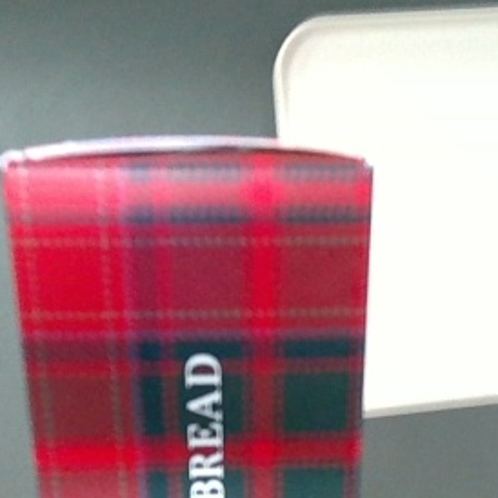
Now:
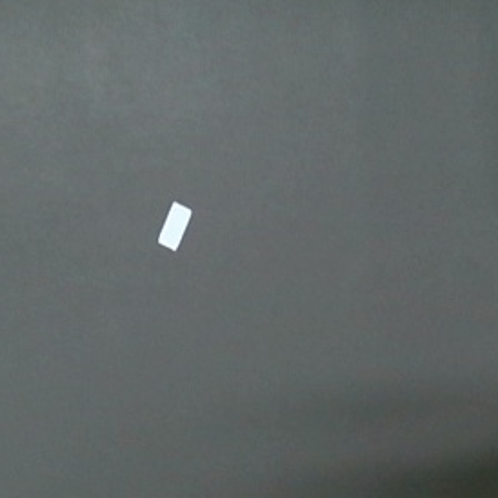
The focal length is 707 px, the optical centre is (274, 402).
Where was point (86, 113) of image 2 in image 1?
out of view
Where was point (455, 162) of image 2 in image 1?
hidden
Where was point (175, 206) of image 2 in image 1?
out of view
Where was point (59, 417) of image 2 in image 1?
out of view
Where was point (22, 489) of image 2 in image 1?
out of view
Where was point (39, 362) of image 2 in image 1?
out of view
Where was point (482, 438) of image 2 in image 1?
out of view
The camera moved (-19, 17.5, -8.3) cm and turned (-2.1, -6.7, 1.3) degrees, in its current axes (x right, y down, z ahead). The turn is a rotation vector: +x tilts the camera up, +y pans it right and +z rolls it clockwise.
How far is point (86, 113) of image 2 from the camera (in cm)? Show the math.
Match in image 1: out of view, so can't triangulate
Depth ~ 58.0 cm
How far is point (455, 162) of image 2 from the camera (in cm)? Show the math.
Match in image 1: hidden, so can't triangulate
Depth ~ 59.5 cm
